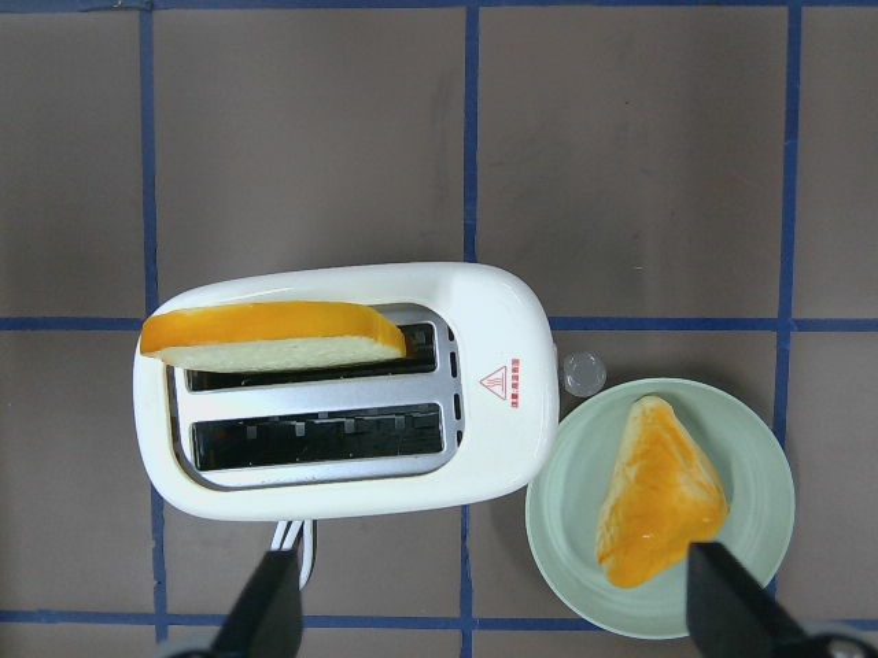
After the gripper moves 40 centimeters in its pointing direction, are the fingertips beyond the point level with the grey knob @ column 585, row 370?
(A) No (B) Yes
(B)
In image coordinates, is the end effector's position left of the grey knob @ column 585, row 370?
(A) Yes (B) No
(A)
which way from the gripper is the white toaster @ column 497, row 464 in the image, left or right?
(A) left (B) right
(B)
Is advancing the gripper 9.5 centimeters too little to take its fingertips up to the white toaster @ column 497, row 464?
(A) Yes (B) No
(A)
